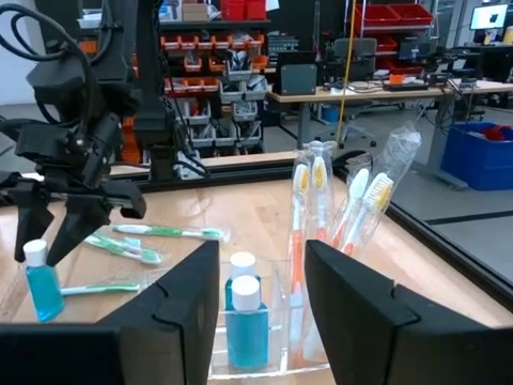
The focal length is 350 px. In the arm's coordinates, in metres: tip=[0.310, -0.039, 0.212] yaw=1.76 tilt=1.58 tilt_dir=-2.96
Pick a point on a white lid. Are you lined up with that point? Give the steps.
White lid: pixel (242, 260)
Where the gripper would land if it went straight down: below the image
Error right in the image ≈ -0.005 m
Error up in the image ≈ 0.176 m
Image right, in the arm's axes = (cos(yaw), sin(yaw)) = (cos(1.76), sin(1.76)) = (-0.188, 0.982)
Image up, in the arm's axes = (-sin(yaw), cos(yaw)) = (-0.982, -0.188)
Move = error right × image right + error up × image up = -0.005 × (-0.188, 0.982) + 0.176 × (-0.982, -0.188) = (-0.172, -0.038) m
Target = tip + move = (0.310, -0.039) + (-0.172, -0.038) = (0.138, -0.077) m
Length of the move = √((-0.172)² + (-0.038)²) = 0.176 m
Lined up (within 0.02 m)? 0.176 ≥ 0.02, so no
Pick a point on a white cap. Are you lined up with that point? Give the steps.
White cap: pixel (246, 301)
Where the gripper would land if it went straight down: below the image
Error right in the image ≈ -0.003 m
Error up in the image ≈ 0.133 m
Image right, in the arm's axes = (cos(yaw), sin(yaw)) = (cos(1.76), sin(1.76)) = (-0.188, 0.982)
Image up, in the arm's axes = (-sin(yaw), cos(yaw)) = (-0.982, -0.188)
Move = error right × image right + error up × image up = -0.003 × (-0.188, 0.982) + 0.133 × (-0.982, -0.188) = (-0.130, -0.028) m
Target = tip + move = (0.310, -0.039) + (-0.130, -0.028) = (0.180, -0.067) m
Length of the move = √((-0.130)² + (-0.028)²) = 0.133 m
Lined up (within 0.02 m)? 0.133 ≥ 0.02, so no
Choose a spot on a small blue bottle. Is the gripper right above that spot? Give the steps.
Small blue bottle: pixel (42, 277)
Where the gripper would land if it went straight down: below the image
Error right in the image ≈ -0.215 m
Error up in the image ≈ 0.212 m
Image right, in the arm's axes = (cos(yaw), sin(yaw)) = (cos(1.76), sin(1.76)) = (-0.188, 0.982)
Image up, in the arm's axes = (-sin(yaw), cos(yaw)) = (-0.982, -0.188)
Move = error right × image right + error up × image up = -0.215 × (-0.188, 0.982) + 0.212 × (-0.982, -0.188) = (-0.168, -0.251) m
Target = tip + move = (0.310, -0.039) + (-0.168, -0.251) = (0.142, -0.290) m
Length of the move = √((-0.168)² + (-0.251)²) = 0.302 m
Lined up (within 0.02 m)? 0.302 ≥ 0.02, so no
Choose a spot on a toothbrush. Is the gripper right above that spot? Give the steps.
Toothbrush: pixel (358, 186)
Where the gripper would land if it went straight down: below the image
Error right in the image ≈ 0.106 m
Error up in the image ≈ 0.209 m
Image right, in the arm's axes = (cos(yaw), sin(yaw)) = (cos(1.76), sin(1.76)) = (-0.188, 0.982)
Image up, in the arm's axes = (-sin(yaw), cos(yaw)) = (-0.982, -0.188)
Move = error right × image right + error up × image up = 0.106 × (-0.188, 0.982) + 0.209 × (-0.982, -0.188) = (-0.225, 0.065) m
Target = tip + move = (0.310, -0.039) + (-0.225, 0.065) = (0.085, 0.026) m
Length of the move = √((-0.225)² + 0.065²) = 0.234 m
Lined up (within 0.02 m)? 0.234 ≥ 0.02, so no
